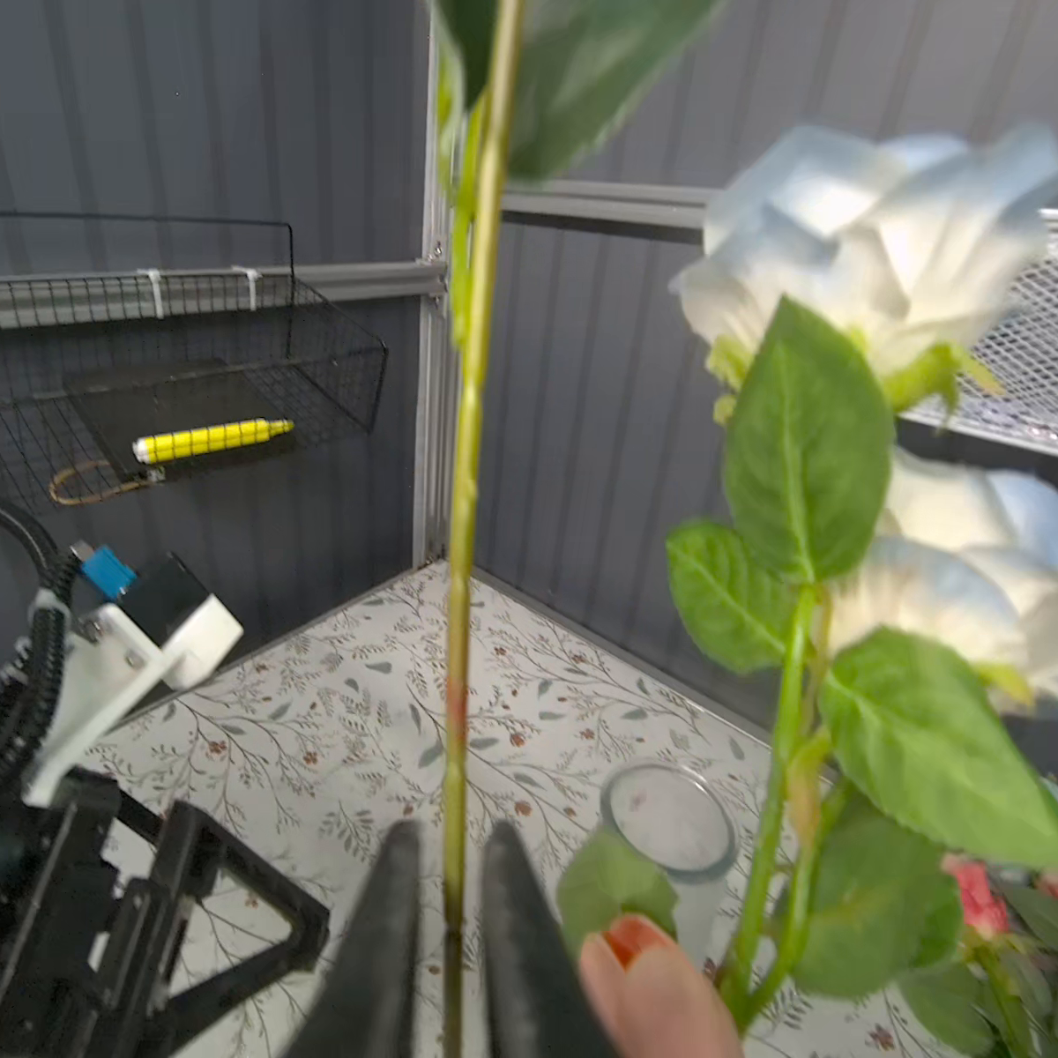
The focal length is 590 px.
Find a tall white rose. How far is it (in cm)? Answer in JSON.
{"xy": [980, 570], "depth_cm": 12.4}
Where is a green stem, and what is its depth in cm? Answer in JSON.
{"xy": [786, 733], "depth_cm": 14.4}
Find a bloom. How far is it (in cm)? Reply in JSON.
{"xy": [898, 233], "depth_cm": 12.2}
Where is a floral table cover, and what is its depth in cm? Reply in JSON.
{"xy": [304, 743], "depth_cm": 57.6}
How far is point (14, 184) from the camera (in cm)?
43.6
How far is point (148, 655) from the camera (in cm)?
22.7
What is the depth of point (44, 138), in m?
0.44
